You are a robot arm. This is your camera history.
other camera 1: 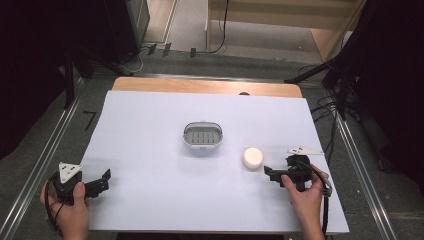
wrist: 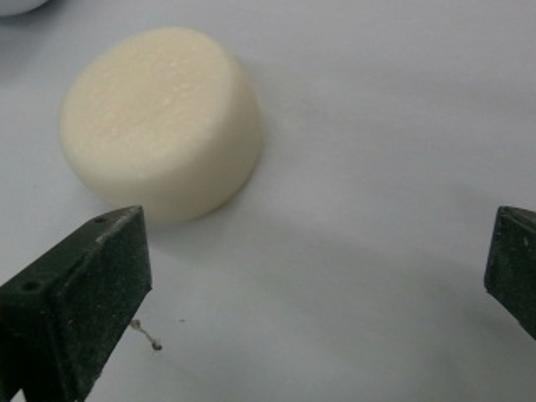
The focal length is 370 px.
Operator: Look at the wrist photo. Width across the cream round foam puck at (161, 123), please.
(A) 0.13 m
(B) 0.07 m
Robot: B
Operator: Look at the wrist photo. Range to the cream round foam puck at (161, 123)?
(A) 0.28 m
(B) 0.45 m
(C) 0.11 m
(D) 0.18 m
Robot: C
